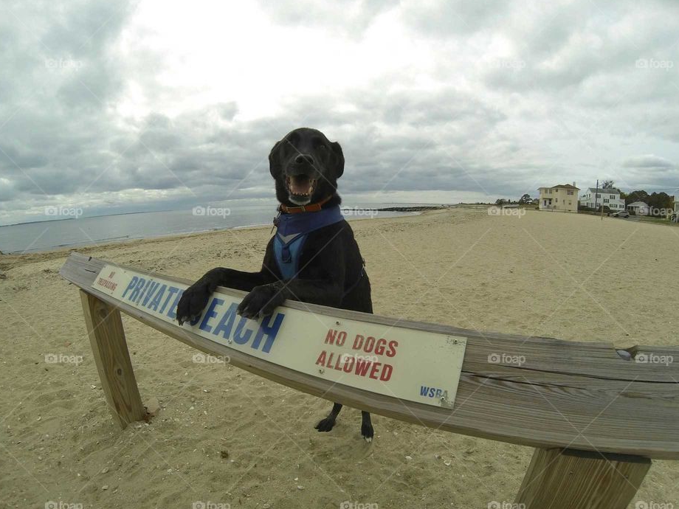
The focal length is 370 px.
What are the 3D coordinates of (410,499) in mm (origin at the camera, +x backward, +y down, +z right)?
(-2860, 1890, 549)

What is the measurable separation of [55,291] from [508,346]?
484 inches

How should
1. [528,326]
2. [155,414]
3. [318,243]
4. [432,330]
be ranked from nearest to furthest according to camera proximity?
1. [432,330]
2. [318,243]
3. [155,414]
4. [528,326]

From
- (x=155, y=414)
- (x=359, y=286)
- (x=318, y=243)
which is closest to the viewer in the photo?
(x=318, y=243)

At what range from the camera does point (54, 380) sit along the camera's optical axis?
4.84 metres

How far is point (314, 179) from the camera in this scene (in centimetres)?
299

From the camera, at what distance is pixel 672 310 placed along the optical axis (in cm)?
735

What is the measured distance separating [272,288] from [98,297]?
2.16 metres

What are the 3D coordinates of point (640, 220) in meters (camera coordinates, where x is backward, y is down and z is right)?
(-48.01, -4.44, 39.13)

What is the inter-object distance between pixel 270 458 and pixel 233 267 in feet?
30.5

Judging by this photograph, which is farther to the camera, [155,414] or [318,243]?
[155,414]

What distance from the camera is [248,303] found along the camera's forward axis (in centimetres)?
199

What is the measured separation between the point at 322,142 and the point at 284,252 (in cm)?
128

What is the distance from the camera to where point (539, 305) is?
758cm

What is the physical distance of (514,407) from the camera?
3.98 ft

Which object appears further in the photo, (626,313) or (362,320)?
(626,313)

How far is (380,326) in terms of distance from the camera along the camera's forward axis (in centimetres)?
152

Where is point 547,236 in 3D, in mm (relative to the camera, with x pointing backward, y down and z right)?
(-21030, -1019, 11775)

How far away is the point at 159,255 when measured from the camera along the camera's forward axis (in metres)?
16.7

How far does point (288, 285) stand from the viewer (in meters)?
2.23

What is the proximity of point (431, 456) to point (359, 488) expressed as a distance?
2.44 feet

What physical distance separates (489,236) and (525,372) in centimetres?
2043

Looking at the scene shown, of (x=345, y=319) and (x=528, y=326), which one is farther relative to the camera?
(x=528, y=326)
